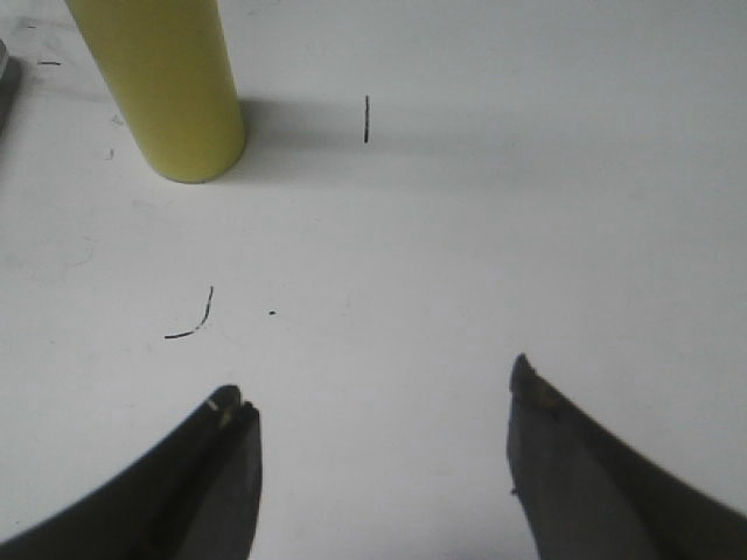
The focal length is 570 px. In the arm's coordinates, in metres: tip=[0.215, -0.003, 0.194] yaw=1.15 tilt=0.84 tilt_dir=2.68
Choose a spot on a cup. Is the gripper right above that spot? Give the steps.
Cup: at (159, 53)
Spot straight below the gripper: (371, 507)
Error right in the image ≈ -0.091 m
Error up in the image ≈ 0.175 m
Image right, in the arm's axes = (cos(yaw), sin(yaw)) = (cos(1.15), sin(1.15)) = (0.408, 0.913)
Image up, in the arm's axes = (-sin(yaw), cos(yaw)) = (-0.913, 0.408)
Move = error right · image right + error up · image up = -0.091 · (0.408, 0.913) + 0.175 · (-0.913, 0.408) = (-0.197, -0.012) m
Target = tip + move = (0.215, -0.003) + (-0.197, -0.012) = (0.018, -0.015) m
Length of the move = √((-0.197)² + (-0.012)²) = 0.197 m
Lined up (within 0.02 m)? 0.197 ≥ 0.02, so no
